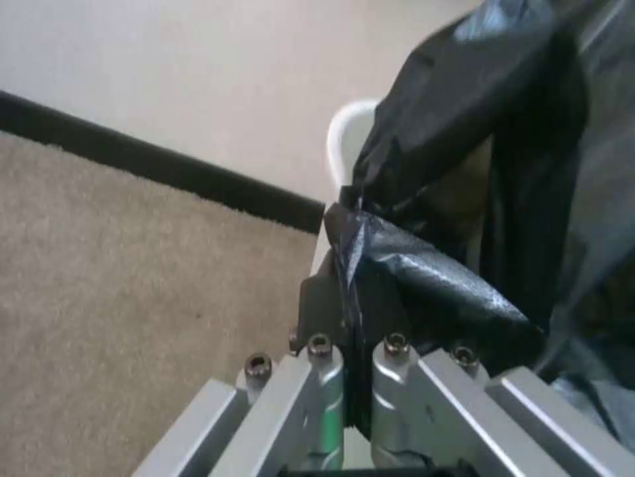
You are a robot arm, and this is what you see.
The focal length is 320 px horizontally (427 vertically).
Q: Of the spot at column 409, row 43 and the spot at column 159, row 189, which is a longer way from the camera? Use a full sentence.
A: Between the spot at column 409, row 43 and the spot at column 159, row 189, the more distant from the lens is the spot at column 159, row 189.
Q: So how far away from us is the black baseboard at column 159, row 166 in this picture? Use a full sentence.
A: The black baseboard at column 159, row 166 is at a depth of 0.570 m.
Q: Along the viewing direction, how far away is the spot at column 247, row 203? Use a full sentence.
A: The spot at column 247, row 203 sits 0.605 m from the camera.
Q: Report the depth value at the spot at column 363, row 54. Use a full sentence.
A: The z-distance from the camera to the spot at column 363, row 54 is 0.485 m.
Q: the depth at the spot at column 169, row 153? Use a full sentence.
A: The camera sees the spot at column 169, row 153 at a depth of 0.561 m.
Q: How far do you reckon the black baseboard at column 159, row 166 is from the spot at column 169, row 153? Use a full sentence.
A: The actual distance between the black baseboard at column 159, row 166 and the spot at column 169, row 153 is close to 0.030 m.
